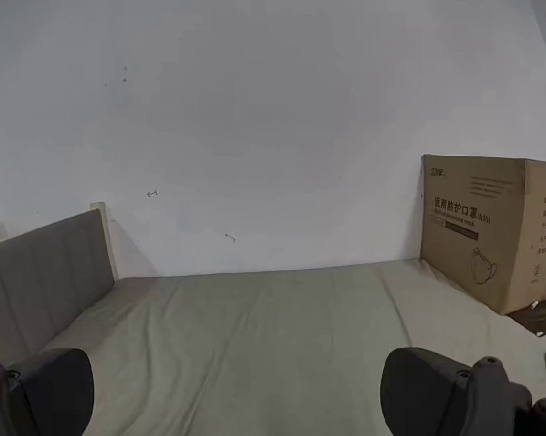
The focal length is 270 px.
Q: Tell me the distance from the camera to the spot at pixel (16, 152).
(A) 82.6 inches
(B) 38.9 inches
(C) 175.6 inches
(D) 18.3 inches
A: (B) 38.9 inches
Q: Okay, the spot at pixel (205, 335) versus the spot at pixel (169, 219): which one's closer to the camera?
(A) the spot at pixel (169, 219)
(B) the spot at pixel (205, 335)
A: (B) the spot at pixel (205, 335)
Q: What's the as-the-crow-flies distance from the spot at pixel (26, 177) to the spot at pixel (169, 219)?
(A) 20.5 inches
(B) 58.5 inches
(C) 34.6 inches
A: (C) 34.6 inches
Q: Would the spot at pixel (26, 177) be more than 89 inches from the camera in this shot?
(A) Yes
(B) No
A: (B) No
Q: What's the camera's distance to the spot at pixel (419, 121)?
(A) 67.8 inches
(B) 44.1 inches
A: (B) 44.1 inches
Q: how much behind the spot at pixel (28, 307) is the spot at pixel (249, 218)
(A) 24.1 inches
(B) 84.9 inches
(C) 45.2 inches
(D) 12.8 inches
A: (A) 24.1 inches
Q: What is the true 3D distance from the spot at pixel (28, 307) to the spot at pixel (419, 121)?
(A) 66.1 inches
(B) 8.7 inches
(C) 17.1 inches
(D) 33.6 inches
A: (A) 66.1 inches
